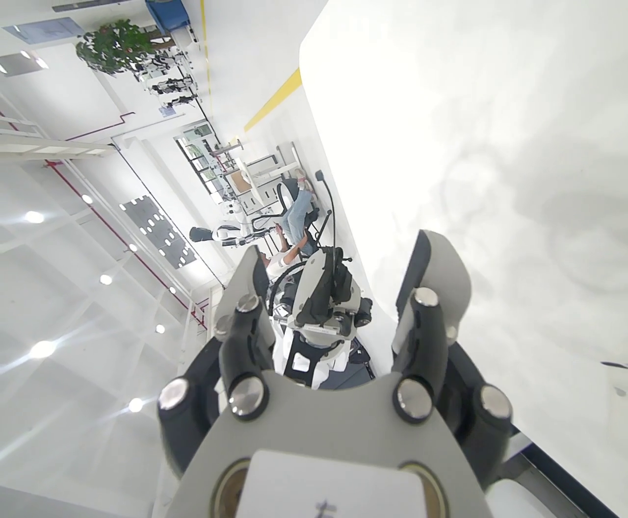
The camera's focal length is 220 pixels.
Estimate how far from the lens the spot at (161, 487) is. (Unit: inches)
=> 130.6 in
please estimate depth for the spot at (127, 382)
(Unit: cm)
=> 368.5 cm
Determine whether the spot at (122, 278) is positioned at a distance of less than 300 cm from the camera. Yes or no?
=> No
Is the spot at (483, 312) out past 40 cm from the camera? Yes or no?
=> No
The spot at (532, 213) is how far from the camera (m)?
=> 0.171 m
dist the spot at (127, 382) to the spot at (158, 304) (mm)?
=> 1756 mm
